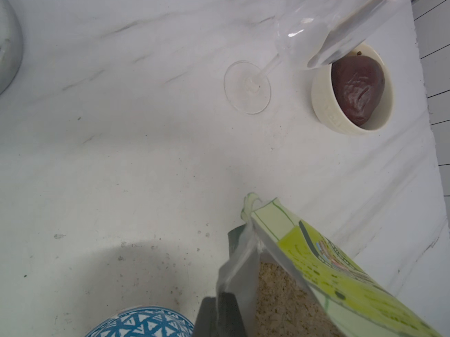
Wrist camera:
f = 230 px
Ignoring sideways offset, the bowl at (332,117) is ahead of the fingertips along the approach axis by 0.219 m.
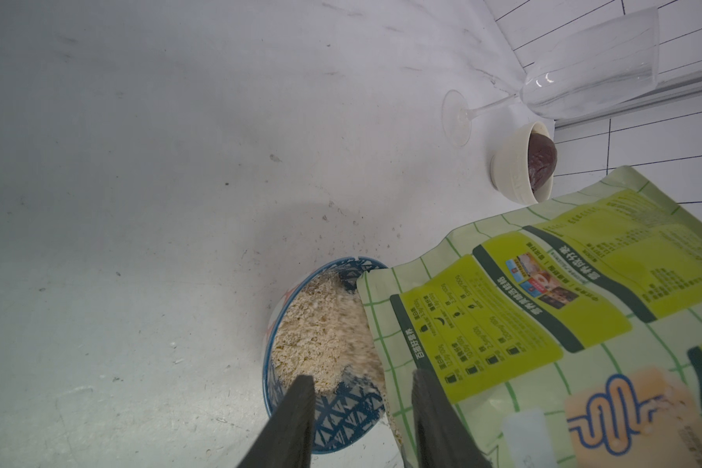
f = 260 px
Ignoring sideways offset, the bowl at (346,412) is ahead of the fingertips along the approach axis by 0.053 m.
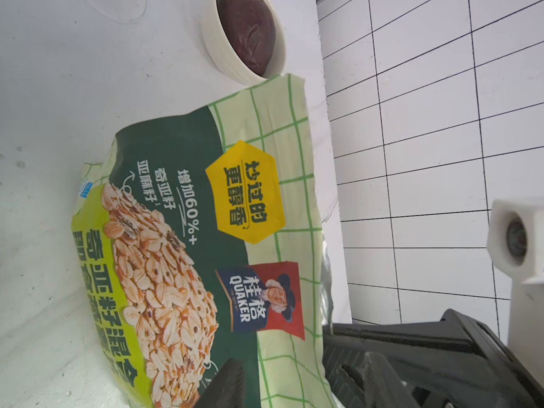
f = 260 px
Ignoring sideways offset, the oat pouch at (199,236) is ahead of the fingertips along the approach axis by 0.063 m.
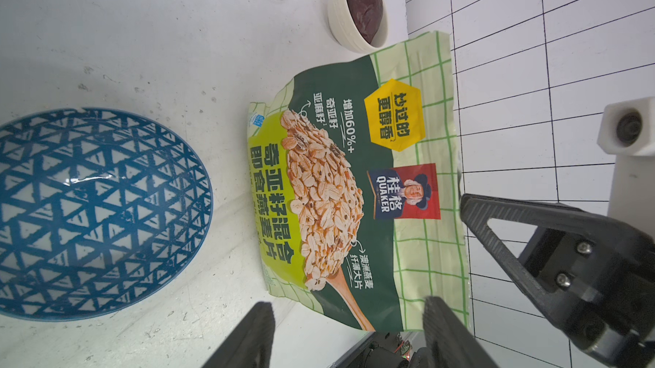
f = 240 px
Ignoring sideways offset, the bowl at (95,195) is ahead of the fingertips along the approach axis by 0.089 m.
